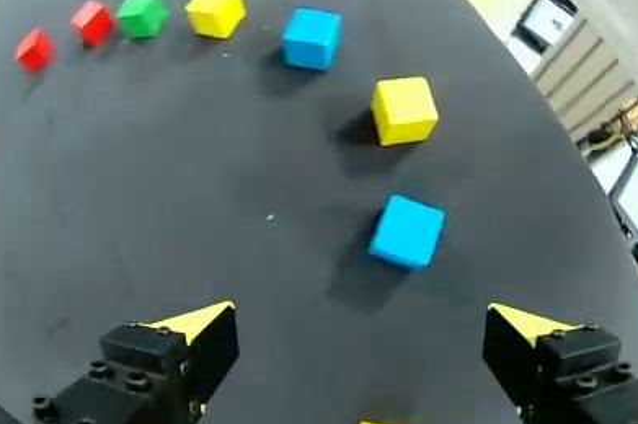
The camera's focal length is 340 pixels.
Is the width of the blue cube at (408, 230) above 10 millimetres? yes
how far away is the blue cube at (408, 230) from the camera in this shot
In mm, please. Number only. 173
